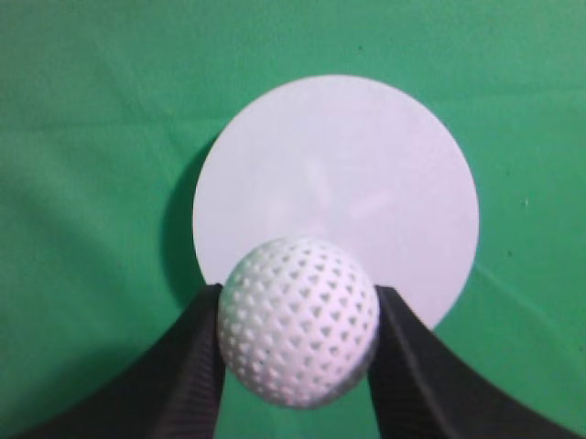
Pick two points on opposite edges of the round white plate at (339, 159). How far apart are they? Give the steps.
Physical size ≈ 12.0 cm
Edges: (204, 163), (478, 219)
Size in pixels = √((478 - 204)² + (219 - 163)²) = 280 px
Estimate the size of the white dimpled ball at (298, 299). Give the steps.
Physical size ≈ 3.7 cm
Edges: (298, 238), (298, 407)
Size in pixels = 407 - 238 = 169 px
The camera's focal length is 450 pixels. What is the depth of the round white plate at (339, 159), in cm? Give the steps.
Distance = focal length · physical size / size in pixels = 450 · 12.0 / 280 = 19.3 cm
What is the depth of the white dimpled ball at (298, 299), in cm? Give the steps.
Distance = focal length · physical size / size in pixels = 450 · 3.7 / 169 = 9.9 cm
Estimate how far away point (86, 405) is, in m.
0.067
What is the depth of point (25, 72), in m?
0.224
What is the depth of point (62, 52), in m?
0.222
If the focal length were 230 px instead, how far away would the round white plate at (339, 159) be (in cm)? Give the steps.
Distance = focal length · physical size / size in pixels = 230 · 12.0 / 280 = 9.9 cm
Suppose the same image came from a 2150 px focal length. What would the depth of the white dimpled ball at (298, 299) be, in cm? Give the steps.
Distance = focal length · physical size / size in pixels = 2150 · 3.7 / 169 = 47.1 cm
